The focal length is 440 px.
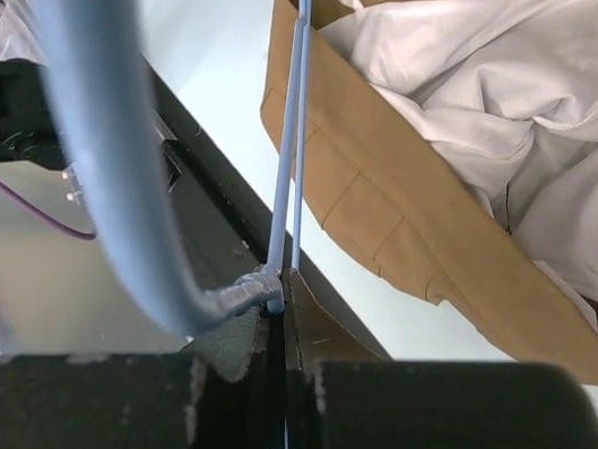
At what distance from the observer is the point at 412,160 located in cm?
25.5

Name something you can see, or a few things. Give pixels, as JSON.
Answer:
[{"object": "blue wire hanger", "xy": [102, 120]}]

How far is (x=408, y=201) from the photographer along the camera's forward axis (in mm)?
261

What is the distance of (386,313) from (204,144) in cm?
24.4

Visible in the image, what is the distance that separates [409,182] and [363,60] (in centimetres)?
8.1

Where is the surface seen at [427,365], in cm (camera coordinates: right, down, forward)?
(1.0, 1.1, 3.4)

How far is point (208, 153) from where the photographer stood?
1.471 feet

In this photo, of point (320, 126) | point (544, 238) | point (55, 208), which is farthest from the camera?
point (55, 208)

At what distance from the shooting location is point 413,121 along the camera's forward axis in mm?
253

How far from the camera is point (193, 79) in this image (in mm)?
444

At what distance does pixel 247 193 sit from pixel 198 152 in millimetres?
77

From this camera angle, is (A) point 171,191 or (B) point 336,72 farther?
(A) point 171,191

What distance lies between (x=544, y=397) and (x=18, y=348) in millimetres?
762

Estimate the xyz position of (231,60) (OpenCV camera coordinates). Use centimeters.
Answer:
(-6.5, -15.7, 42.0)

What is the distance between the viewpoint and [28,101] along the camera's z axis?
37.2cm

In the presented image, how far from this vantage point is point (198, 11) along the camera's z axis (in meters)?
0.435

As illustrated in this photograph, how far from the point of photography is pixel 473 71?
0.778 feet

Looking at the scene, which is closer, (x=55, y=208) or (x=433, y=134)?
(x=433, y=134)
